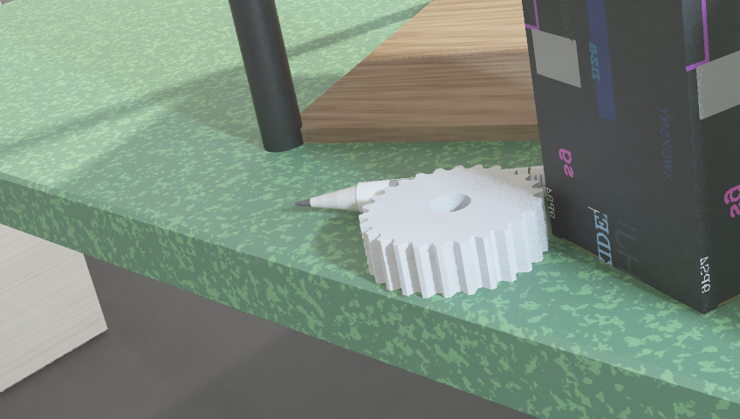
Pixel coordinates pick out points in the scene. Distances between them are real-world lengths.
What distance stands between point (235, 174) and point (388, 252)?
13.3cm

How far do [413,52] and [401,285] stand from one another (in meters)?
0.221

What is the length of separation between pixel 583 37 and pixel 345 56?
0.281 meters

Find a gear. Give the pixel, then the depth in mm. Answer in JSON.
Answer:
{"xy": [455, 230], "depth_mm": 326}

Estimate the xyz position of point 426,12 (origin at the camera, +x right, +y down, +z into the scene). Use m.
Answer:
(0.030, -0.104, 0.589)

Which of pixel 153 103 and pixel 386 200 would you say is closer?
pixel 386 200

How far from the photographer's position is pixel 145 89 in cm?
58.0

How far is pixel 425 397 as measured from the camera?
1342 mm

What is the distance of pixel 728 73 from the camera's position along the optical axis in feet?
0.887

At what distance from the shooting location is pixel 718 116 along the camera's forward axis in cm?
27.3

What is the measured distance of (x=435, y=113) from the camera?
448 millimetres

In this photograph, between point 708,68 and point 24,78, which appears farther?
point 24,78

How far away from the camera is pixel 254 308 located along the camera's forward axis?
39.5cm

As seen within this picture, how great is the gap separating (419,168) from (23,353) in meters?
1.258

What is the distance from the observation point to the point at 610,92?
294mm

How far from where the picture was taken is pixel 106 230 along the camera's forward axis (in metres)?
0.449

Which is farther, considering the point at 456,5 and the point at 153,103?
the point at 456,5

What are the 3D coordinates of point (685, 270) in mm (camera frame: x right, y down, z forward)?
(82, 16, 292)
